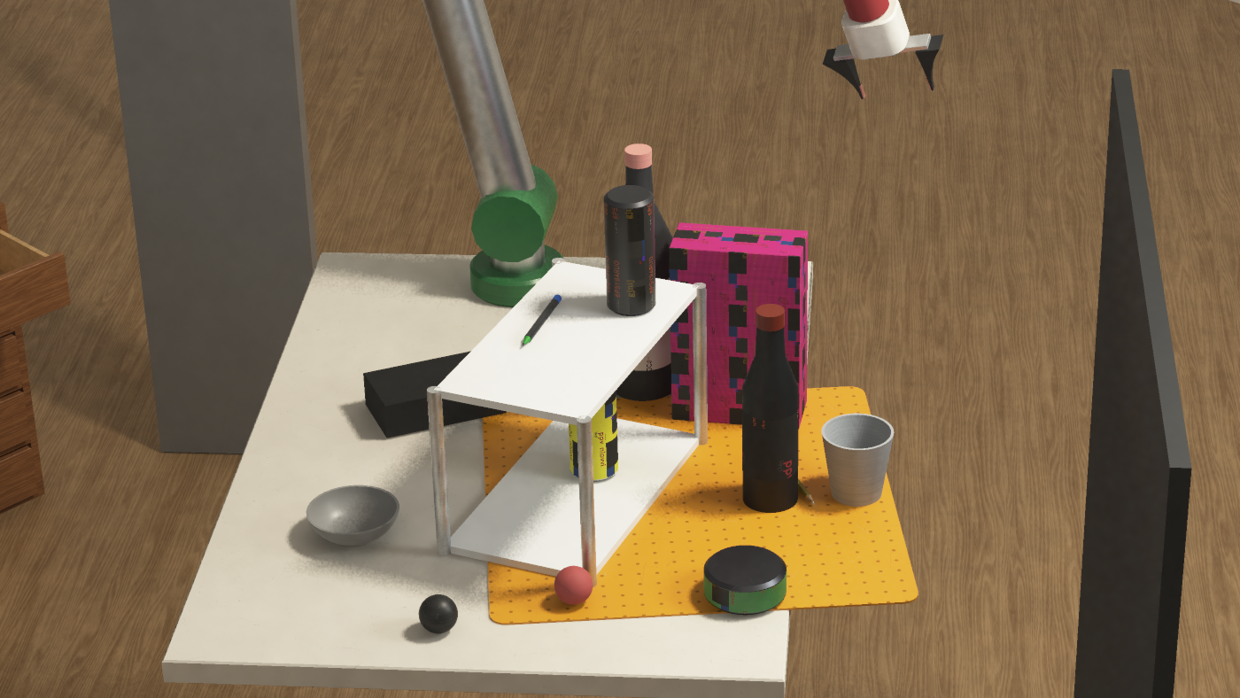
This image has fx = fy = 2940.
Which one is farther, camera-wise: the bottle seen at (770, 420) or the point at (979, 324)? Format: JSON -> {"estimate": "point at (979, 324)"}
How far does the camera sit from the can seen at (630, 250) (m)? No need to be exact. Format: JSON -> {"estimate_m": 3.1}
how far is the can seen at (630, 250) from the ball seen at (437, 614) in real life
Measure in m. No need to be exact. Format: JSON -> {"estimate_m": 0.4}
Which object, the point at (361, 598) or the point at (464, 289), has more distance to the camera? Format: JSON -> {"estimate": "point at (464, 289)"}
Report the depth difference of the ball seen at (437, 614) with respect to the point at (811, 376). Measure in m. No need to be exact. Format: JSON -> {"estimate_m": -2.3}
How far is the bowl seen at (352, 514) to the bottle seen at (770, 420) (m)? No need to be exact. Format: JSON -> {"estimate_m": 0.5}
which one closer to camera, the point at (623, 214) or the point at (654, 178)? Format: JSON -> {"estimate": "point at (623, 214)"}
